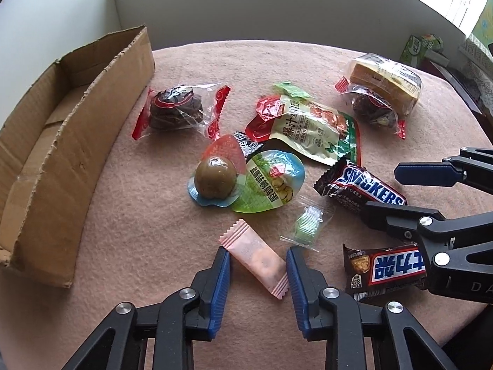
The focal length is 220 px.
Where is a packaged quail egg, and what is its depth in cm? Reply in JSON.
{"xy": [216, 178], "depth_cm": 12.7}
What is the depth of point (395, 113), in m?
0.170
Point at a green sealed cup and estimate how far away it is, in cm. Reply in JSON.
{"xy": [274, 185], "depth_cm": 12.5}
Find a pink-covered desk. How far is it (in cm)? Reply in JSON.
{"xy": [130, 230], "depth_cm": 12.1}
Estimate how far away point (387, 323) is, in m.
0.056
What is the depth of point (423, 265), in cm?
10.8
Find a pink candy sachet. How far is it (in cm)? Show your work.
Position in the image: (260, 258)
Endpoints: (248, 270), (270, 247)
Apparent size = √((270 - 248)² + (270 - 247)²) = 32 px
Physical size ≈ 1.8 cm
Distance from the camera = focal length · physical size / apparent size = 220 · 1.8 / 32 = 12.4 cm
